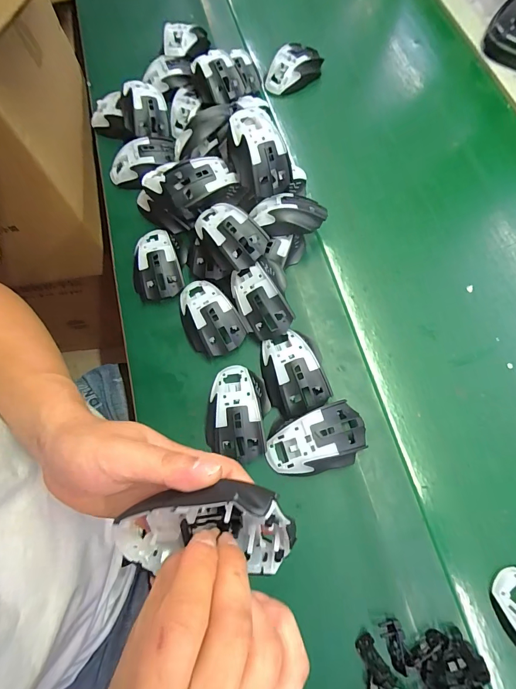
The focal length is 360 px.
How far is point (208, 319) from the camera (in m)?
0.460
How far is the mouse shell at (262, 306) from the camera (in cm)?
46.4
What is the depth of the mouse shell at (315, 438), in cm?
41.6
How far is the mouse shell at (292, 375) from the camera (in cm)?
44.2
